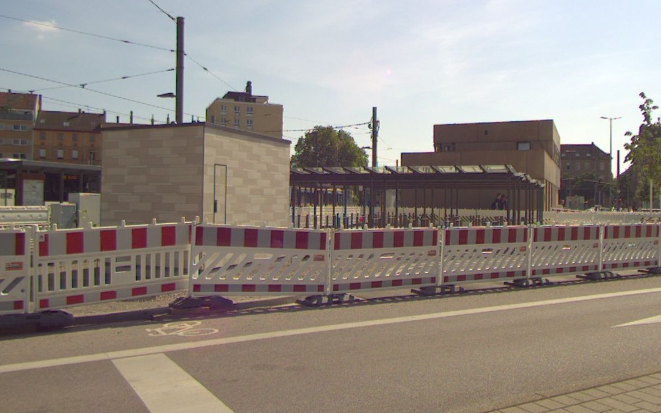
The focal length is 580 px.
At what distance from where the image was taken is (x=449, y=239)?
10.0m

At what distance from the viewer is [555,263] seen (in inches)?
456

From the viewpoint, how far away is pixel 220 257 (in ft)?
39.7

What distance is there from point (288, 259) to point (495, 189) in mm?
23249

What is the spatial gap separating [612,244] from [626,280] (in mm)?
11296

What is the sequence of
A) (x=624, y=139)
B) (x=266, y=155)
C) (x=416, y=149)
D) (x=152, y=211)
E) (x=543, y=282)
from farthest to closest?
(x=416, y=149) → (x=624, y=139) → (x=266, y=155) → (x=152, y=211) → (x=543, y=282)

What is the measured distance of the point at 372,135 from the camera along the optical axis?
3616cm

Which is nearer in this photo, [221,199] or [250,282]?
[250,282]

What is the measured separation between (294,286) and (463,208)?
1071 inches

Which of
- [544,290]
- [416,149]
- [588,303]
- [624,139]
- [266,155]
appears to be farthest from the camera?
[416,149]

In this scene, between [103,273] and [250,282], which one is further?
[103,273]

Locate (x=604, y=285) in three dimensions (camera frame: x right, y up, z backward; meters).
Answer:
(4.69, -1.30, -10.18)

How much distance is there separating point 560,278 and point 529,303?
3241 mm

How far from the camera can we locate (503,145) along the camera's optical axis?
36.8 metres

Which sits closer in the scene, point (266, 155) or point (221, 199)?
point (221, 199)

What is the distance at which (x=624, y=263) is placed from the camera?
13175 millimetres

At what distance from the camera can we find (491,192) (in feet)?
122

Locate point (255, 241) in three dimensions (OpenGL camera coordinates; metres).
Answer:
(-1.07, -0.48, -8.27)

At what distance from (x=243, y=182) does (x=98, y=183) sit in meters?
3.12

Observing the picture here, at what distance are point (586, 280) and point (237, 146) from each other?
7.38 m

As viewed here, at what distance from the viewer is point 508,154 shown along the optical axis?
120ft

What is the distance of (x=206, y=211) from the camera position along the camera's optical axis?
457 inches

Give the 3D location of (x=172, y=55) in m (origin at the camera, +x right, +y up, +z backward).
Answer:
(-5.12, 4.68, -18.41)
